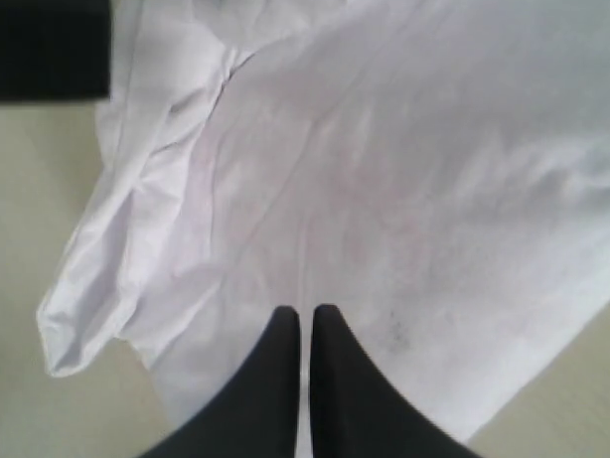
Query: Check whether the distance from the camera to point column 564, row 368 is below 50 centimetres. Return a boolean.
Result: true
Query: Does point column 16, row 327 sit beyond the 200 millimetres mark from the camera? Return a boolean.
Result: true
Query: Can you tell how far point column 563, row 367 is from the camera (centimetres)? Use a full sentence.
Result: From the lens, point column 563, row 367 is about 18.7 centimetres away.
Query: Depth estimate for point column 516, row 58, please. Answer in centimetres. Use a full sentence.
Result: From the lens, point column 516, row 58 is about 19.0 centimetres away.
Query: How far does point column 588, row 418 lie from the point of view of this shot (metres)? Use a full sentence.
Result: In this image, the depth of point column 588, row 418 is roughly 0.183 metres.
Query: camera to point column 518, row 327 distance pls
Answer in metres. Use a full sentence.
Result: In this image, the depth of point column 518, row 327 is roughly 0.191 metres.
